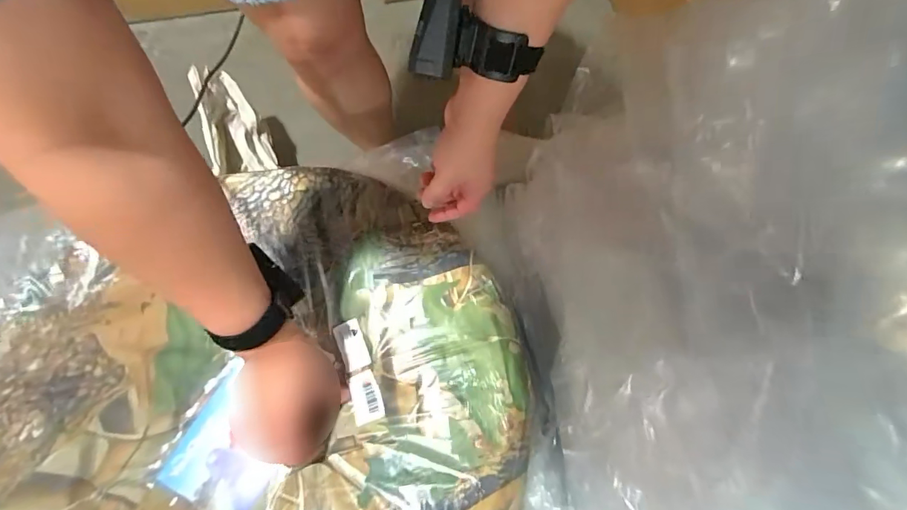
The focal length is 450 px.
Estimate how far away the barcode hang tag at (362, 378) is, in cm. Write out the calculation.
Edges: (343, 322), (372, 422)
Real size ~ 10.6 cm
Size in the image = sqrt((372 - 343)**2 + (422 - 322)**2) = 104 px
Distance from the camera = focal length * real size / size in the image = 450 * 10.6 / 104 = 45.9 cm
